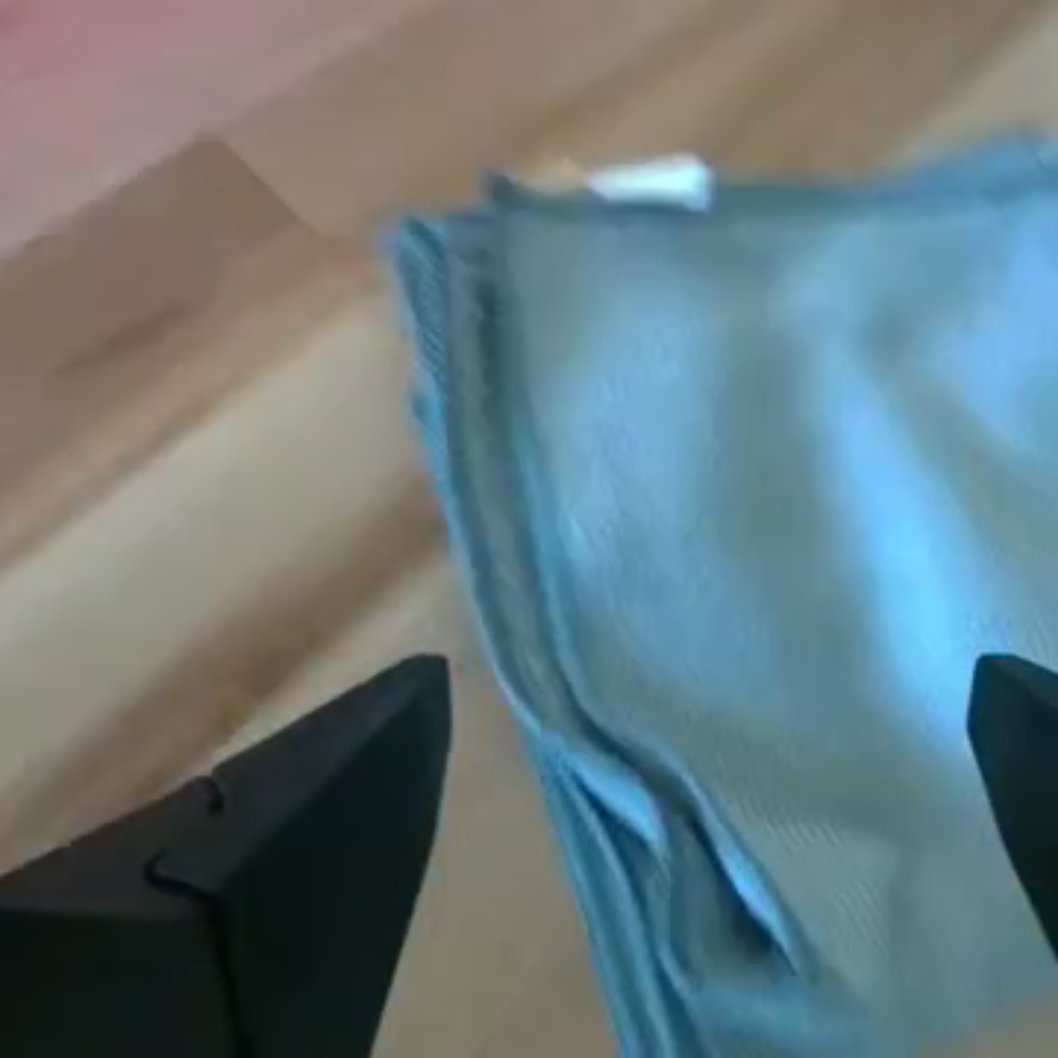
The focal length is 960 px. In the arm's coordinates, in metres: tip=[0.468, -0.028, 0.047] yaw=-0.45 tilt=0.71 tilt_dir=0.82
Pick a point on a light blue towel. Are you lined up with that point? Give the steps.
Light blue towel: pixel (833, 459)
Where the gripper would land if lowered straight down: (637, 746)
Offset right in the image ≈ 0.034 m
Offset up in the image ≈ 0.050 m
Image right, in the arm's axes = (cos(yaw), sin(yaw)) = (cos(-0.45), sin(-0.45)) = (0.900, -0.435)
Image up, in the arm's axes = (-sin(yaw), cos(yaw)) = (0.435, 0.900)
Move = offset right × image right + offset up × image up = 0.034 × (0.900, -0.435) + 0.050 × (0.435, 0.900) = (0.052, 0.030) m
Goal = tip + move = (0.468, -0.028) + (0.052, 0.030) = (0.520, 0.002) m
Distance to move = √(0.052² + 0.030²) = 0.060 m
Lined up (within 0.02 m)? 0.060 ≥ 0.02, so no
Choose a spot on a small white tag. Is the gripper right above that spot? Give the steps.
Small white tag: pixel (665, 180)
Where the gripper would land if lowered straight down: (637, 746)
Offset right in the image ≈ 0.003 m
Offset up in the image ≈ 0.101 m
Image right, in the arm's axes = (cos(yaw), sin(yaw)) = (cos(-0.45), sin(-0.45)) = (0.900, -0.435)
Image up, in the arm's axes = (-sin(yaw), cos(yaw)) = (0.435, 0.900)
Move = offset right × image right + offset up × image up = 0.003 × (0.900, -0.435) + 0.101 × (0.435, 0.900) = (0.047, 0.090) m
Goal = tip + move = (0.468, -0.028) + (0.047, 0.090) = (0.515, 0.062) m
Distance to move = √(0.047² + 0.090²) = 0.102 m
Lined up (within 0.02 m)? 0.102 ≥ 0.02, so no
